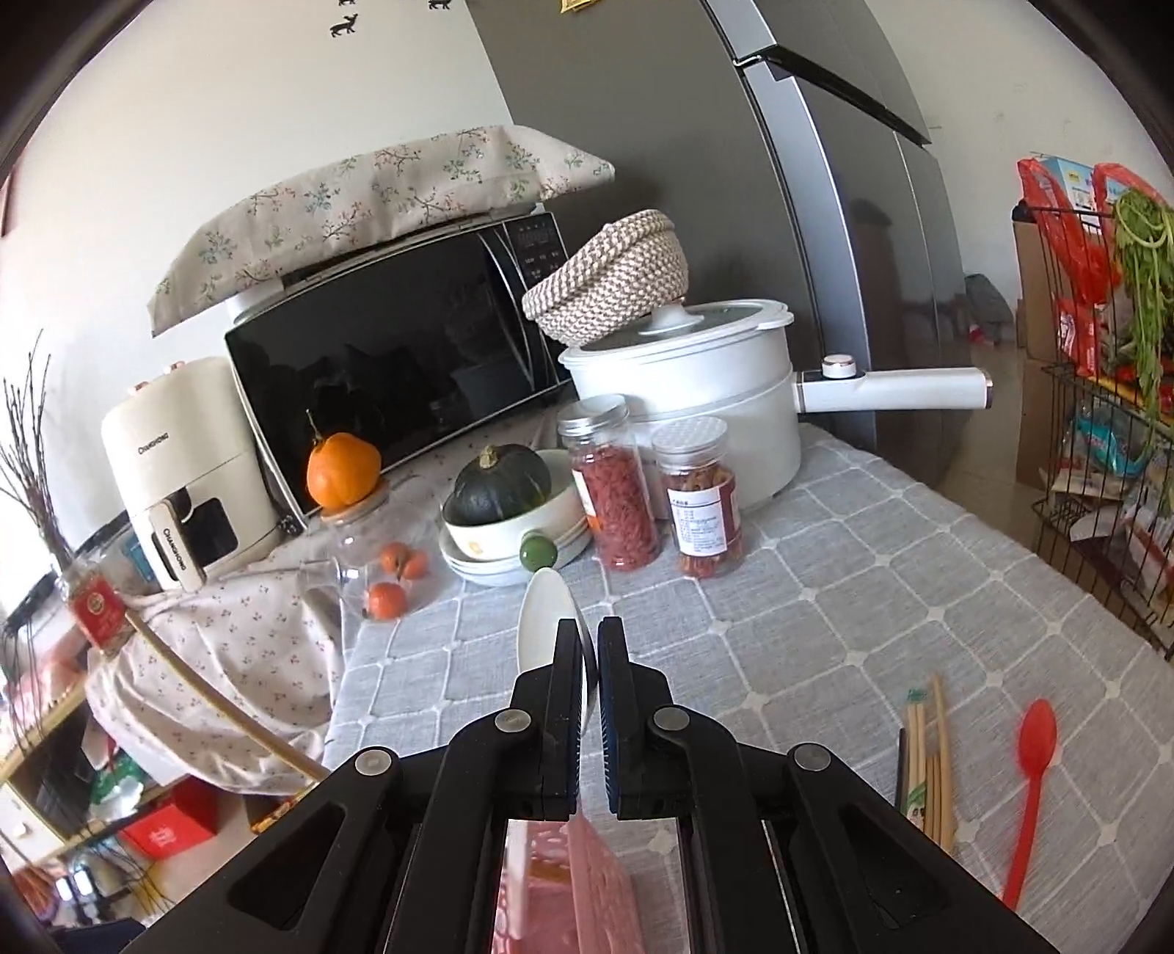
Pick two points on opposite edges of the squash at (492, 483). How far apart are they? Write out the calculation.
True size: about 9.9 cm
Endpoints: (452, 492), (549, 472)
Apparent size = sqrt((549 - 452)^2 + (492 - 472)^2) = 99 px
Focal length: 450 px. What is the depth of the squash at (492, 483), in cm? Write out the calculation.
Distance from the camera = focal length * true size / apparent size = 450 * 9.9 / 99 = 45.0 cm
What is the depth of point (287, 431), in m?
0.420
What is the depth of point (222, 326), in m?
0.374
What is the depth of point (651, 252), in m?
0.347
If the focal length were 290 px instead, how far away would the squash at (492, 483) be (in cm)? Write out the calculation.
Distance from the camera = focal length * true size / apparent size = 290 * 9.9 / 99 = 29.0 cm
